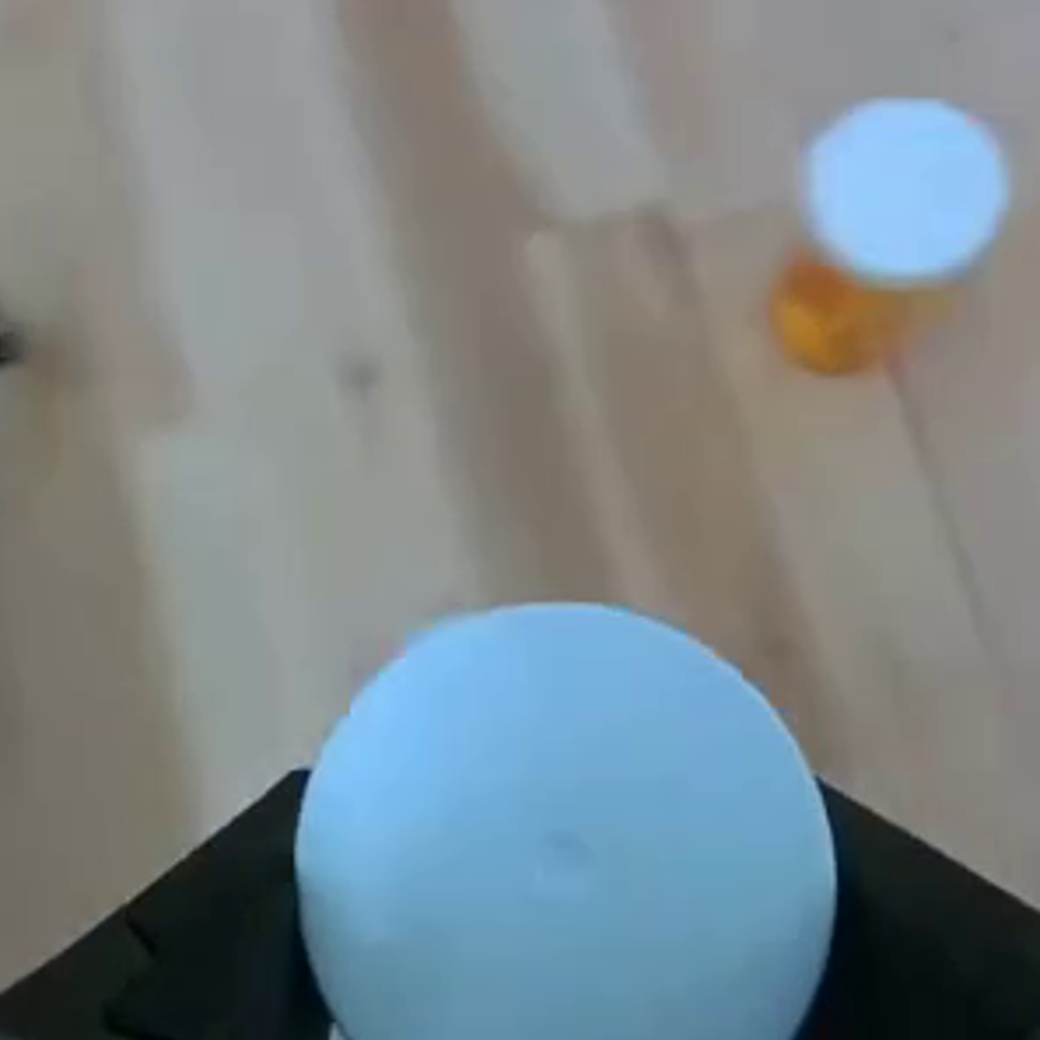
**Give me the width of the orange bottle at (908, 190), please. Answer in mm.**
42 millimetres.

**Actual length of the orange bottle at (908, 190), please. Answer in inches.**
2.8 inches.

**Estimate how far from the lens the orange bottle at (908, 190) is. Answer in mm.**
256 millimetres.

